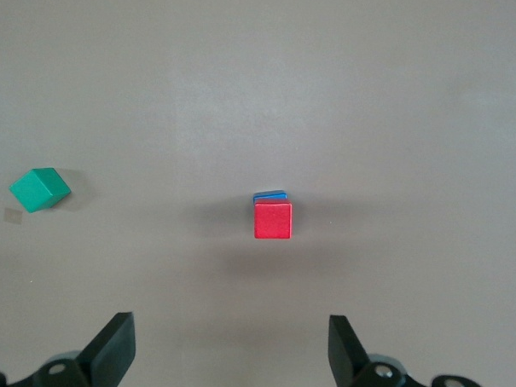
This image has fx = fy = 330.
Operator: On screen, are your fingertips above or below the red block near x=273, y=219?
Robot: below
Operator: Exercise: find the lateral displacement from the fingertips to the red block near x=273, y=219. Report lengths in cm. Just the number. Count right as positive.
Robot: 3.6
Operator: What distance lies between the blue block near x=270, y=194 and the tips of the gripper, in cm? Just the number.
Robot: 33.9
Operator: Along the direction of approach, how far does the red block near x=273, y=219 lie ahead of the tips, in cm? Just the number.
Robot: 28.1
